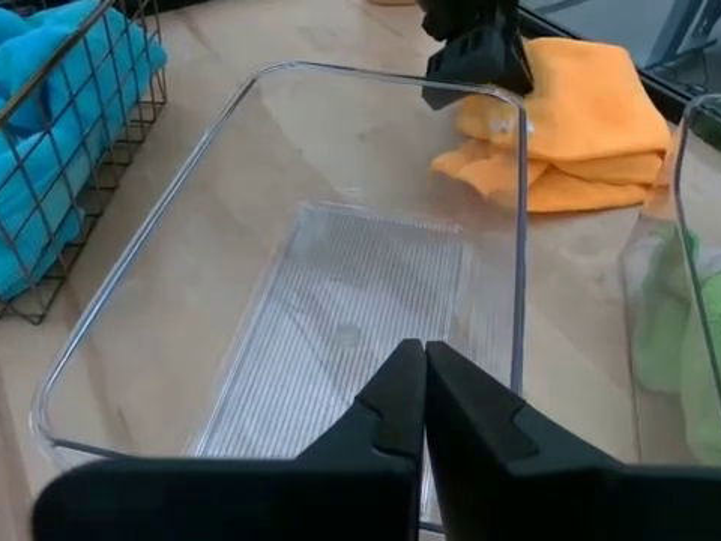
Q: I'd like the distance from the camera to the surface at (681, 26). Give it in m.
A: ~1.928 m.
Q: I'm trying to figure out how much farther back the surface at (642, 96) is than the surface at (223, 340). Any idea, in m?
A: ~0.112 m.
Q: depth of the surface at (570, 349)
Give it in m.
A: ~0.281 m.
Q: Is the surface at (132, 334) located more distant from the camera compared to the surface at (356, 214)? Yes or no?
A: No.
